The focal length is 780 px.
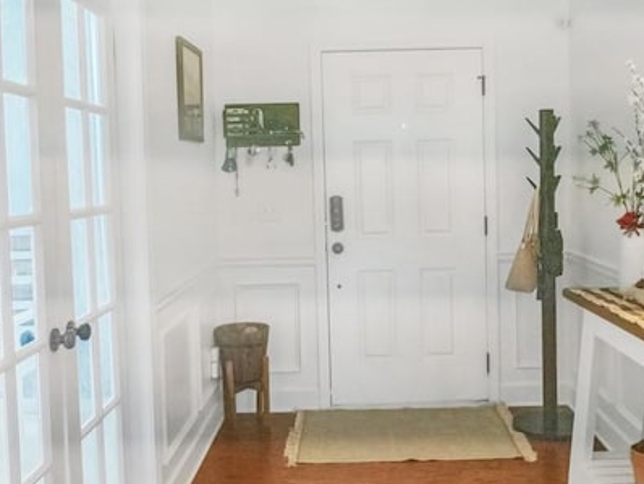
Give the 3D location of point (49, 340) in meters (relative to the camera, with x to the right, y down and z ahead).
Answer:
(-0.62, 0.22, 1.83)

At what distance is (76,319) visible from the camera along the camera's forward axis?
6.69ft

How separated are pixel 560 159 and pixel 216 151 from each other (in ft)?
5.22

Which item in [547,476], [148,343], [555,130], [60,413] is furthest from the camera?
[555,130]

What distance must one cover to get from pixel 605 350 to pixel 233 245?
172 cm

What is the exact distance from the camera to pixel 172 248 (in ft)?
8.97

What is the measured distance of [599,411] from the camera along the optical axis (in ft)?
10.8

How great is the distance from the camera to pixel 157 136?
2.56 meters

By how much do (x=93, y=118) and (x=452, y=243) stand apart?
1928 millimetres

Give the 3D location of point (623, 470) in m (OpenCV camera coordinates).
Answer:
(0.94, 0.71, 2.40)

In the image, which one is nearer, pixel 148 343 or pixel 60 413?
pixel 60 413

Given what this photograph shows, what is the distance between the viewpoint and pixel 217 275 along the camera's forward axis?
3653 mm

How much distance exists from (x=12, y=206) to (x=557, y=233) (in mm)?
2256

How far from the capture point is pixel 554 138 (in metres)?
3.36

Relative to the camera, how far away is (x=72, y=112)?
204 cm

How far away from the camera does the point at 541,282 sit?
3239 millimetres

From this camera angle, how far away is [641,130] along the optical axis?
8.63ft

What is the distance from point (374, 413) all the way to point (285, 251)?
0.86 metres

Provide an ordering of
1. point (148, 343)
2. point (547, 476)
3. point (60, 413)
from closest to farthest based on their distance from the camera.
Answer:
point (60, 413)
point (148, 343)
point (547, 476)

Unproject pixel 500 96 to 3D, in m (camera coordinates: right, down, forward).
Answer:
(0.83, -0.68, 3.55)

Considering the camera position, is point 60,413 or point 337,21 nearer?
point 60,413

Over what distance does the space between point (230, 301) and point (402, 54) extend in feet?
4.61

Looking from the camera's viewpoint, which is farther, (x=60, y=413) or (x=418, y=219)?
(x=418, y=219)
